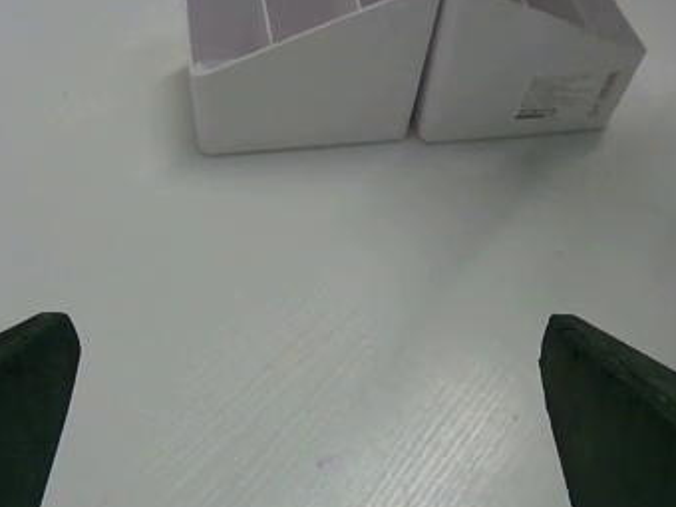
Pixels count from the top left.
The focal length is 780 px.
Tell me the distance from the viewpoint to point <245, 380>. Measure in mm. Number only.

420

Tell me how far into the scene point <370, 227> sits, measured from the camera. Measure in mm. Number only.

486

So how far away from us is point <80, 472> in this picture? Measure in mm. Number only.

384

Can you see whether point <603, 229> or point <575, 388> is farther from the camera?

point <603, 229>

